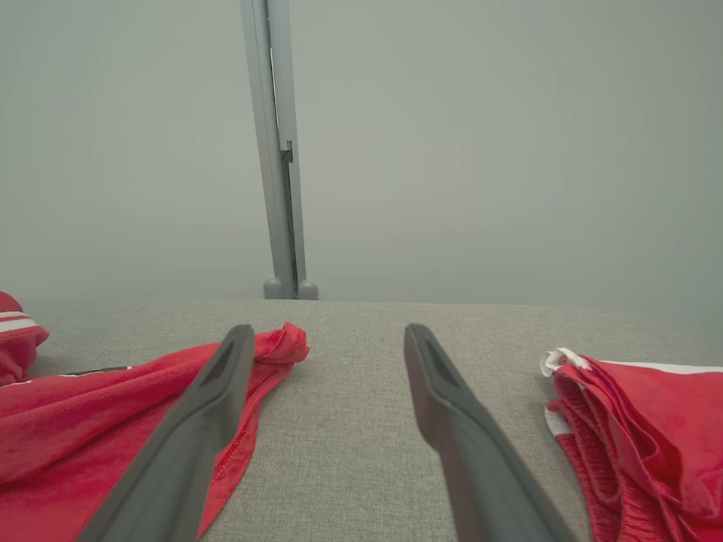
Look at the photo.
Operator: Taking the spot at pixel x=687, y=429 as the closer one, how much farther is the spot at pixel x=229, y=105, in metres? Reply in plain English.
Robot: The spot at pixel x=229, y=105 is 0.405 metres farther back.
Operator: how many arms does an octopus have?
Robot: an octopus has eight arms.
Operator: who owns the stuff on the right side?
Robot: can't tell from the photo
Operator: Is the spot at pixel x=151, y=175 in excess of 0.31 metres from the lens?
Robot: Yes
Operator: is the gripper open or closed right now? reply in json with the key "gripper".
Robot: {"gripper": "open"}
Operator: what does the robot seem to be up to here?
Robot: probably handling or folding clothes
Operator: How far is the garment at pixel x=28, y=428 from where the picture was taken, in metres? Reply in plain English.
Robot: It's 0.178 metres away.
Operator: Is the spot at pixel x=221, y=270 nearer to the point the photo was taken from than the spot at pixel x=415, y=28?
Robot: No
